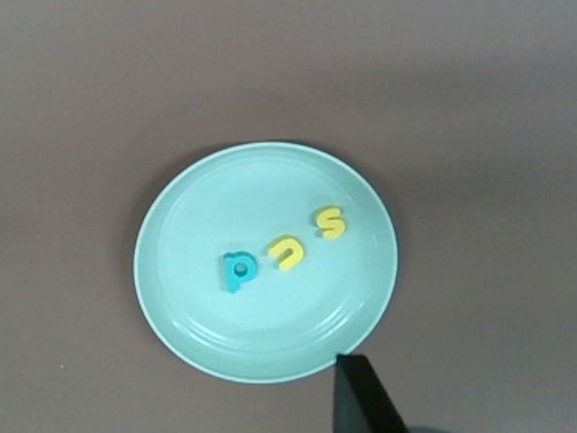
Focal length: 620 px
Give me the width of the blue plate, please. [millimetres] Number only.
197

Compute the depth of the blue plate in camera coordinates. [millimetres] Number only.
499

